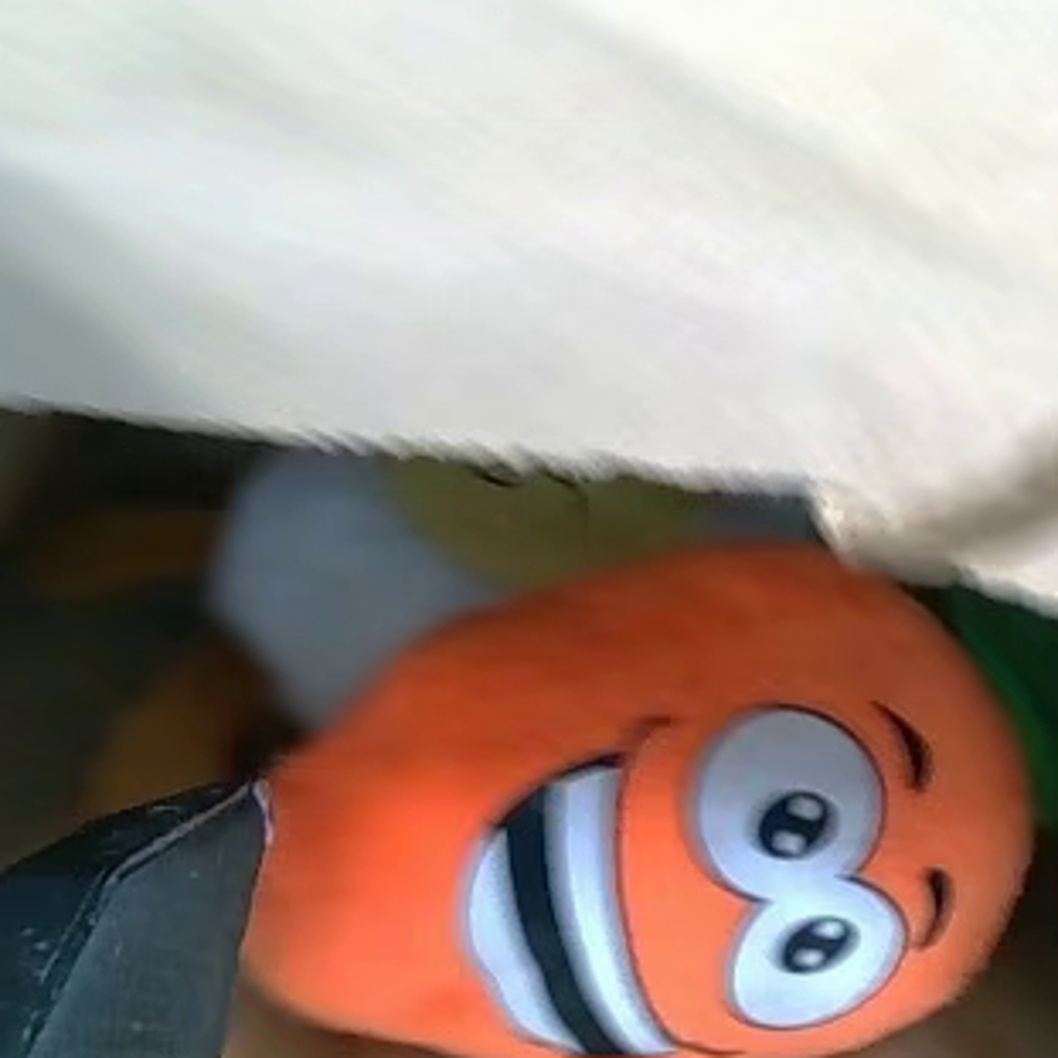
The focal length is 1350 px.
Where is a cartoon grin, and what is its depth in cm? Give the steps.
Position in the image: (542, 903)
Edges: (467, 939), (620, 908)
Span in the image = sqrt((620 - 467)^2 + (939 - 908)^2) = 156 px
True span: about 1.5 cm
Depth = focal length * true span / span in the image = 1350 * 1.5 / 156 = 13.0 cm
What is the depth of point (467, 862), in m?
0.127
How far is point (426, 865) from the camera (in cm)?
12.8
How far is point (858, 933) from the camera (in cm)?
13.2
